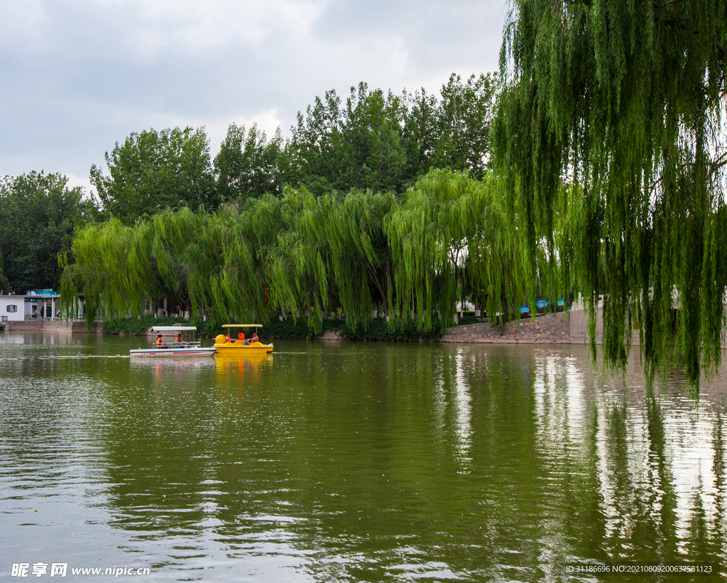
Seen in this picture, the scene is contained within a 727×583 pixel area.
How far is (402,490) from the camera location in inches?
293

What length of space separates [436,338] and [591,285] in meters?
26.6

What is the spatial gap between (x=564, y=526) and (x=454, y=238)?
2591 centimetres

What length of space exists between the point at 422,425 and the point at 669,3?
7166 mm

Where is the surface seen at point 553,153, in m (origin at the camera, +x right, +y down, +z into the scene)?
(2.47, -1.79, 8.53)

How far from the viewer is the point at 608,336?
8820mm

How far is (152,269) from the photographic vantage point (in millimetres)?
43688

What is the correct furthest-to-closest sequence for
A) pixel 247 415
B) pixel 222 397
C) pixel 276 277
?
pixel 276 277 > pixel 222 397 > pixel 247 415

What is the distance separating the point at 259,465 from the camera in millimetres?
8570

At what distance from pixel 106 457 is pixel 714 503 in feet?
24.7

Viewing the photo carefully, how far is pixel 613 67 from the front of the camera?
303 inches

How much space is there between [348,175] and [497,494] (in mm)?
46281

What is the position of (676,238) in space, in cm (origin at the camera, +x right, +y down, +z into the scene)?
(366, -62, 770)

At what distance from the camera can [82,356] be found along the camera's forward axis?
1056 inches

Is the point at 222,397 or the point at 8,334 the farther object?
the point at 8,334

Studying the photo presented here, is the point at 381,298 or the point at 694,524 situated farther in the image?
the point at 381,298

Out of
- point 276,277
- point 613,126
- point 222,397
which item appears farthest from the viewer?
point 276,277

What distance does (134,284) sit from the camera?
4291cm

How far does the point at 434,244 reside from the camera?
31.5 meters

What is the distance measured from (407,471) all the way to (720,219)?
4738 millimetres

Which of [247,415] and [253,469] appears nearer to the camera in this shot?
[253,469]

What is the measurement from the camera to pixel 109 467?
27.9ft

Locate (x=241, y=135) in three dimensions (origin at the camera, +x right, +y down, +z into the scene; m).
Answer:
(-10.77, -13.76, 58.16)
